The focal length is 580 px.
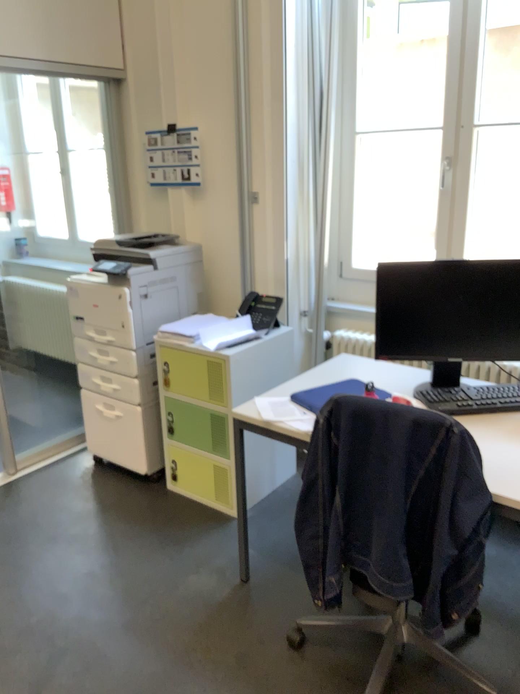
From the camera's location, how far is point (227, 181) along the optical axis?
2.99 meters

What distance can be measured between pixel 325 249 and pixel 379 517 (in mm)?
1951

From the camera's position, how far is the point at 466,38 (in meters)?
2.64

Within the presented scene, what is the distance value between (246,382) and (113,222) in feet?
6.43

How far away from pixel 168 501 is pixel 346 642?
1.16 m

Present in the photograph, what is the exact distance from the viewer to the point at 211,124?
2.99 m

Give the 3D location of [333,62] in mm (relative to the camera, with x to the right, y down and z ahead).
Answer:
(381, -1420, 2990)

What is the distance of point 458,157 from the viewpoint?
2.74 metres

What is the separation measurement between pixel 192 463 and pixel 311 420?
3.40 ft

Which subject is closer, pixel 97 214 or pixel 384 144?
pixel 384 144

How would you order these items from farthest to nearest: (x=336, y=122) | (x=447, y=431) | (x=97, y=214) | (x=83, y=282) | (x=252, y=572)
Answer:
(x=97, y=214), (x=336, y=122), (x=83, y=282), (x=252, y=572), (x=447, y=431)

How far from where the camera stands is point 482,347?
2076 millimetres

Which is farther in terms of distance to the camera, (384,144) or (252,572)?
(384,144)

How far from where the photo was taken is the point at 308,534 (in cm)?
173

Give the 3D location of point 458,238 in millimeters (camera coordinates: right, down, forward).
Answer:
(960, -486, 2814)

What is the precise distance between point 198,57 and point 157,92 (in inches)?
13.9

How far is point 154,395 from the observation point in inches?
116

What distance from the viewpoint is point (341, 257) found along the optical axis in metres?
3.27

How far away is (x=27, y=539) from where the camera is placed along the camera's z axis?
102 inches

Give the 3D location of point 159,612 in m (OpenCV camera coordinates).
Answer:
(-0.37, 1.01, 2.15)

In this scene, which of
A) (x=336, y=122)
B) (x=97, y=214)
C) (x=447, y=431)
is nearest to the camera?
(x=447, y=431)

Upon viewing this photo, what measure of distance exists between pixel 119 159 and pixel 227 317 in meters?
1.26

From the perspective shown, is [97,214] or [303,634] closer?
[303,634]
